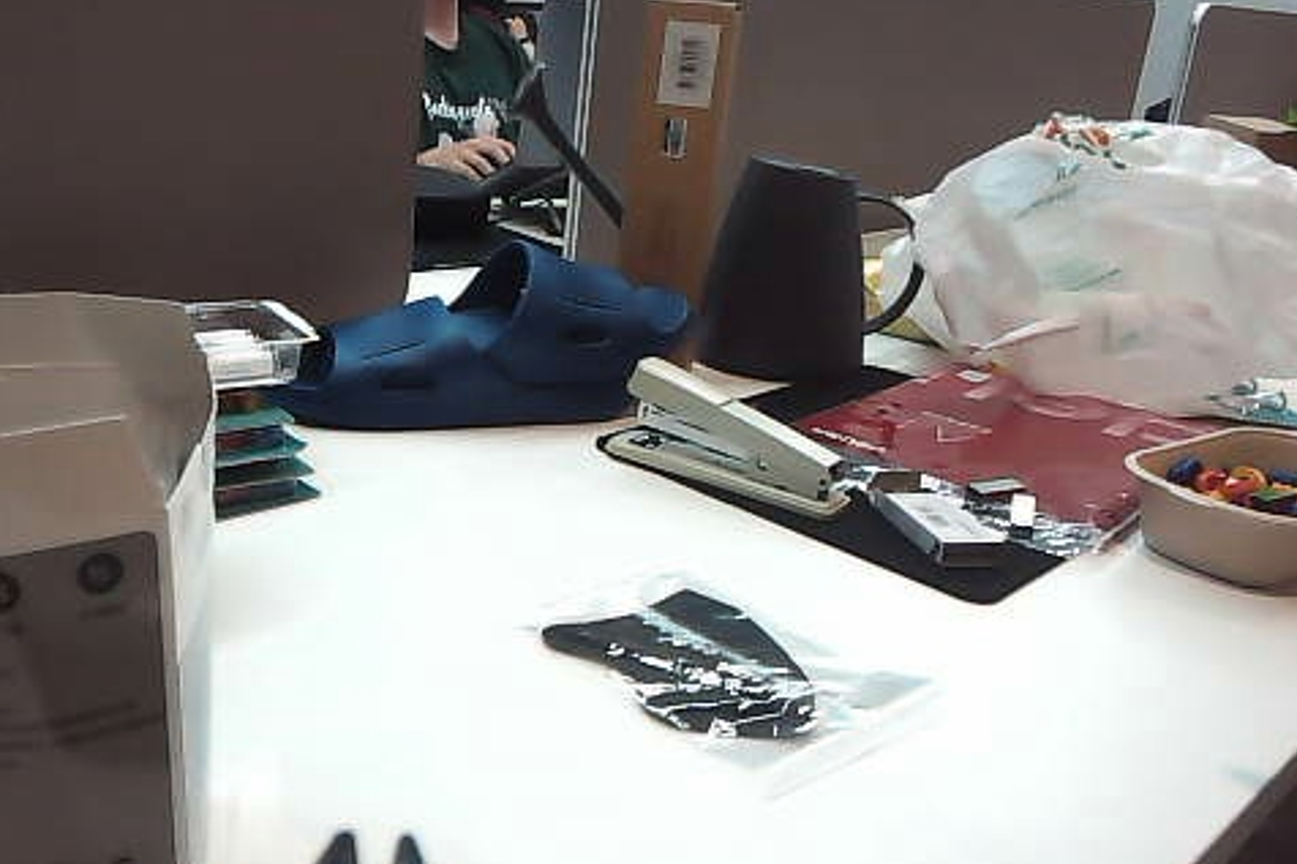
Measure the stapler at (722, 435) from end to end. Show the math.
Physical size ~ 14.0 cm
Edges: (640, 408), (839, 475)
Apparent size = sqrt((839 - 640)**2 + (475 - 408)**2) = 210 px
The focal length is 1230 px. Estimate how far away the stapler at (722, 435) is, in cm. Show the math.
Distance = focal length * physical size / apparent size = 1230 * 14.0 / 210 = 82.0 cm
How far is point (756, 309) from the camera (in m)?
1.030
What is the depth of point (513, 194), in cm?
168.1
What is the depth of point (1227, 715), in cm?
56.8
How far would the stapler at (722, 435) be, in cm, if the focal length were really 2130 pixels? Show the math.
Distance = focal length * physical size / apparent size = 2130 * 14.0 / 210 = 142.0 cm
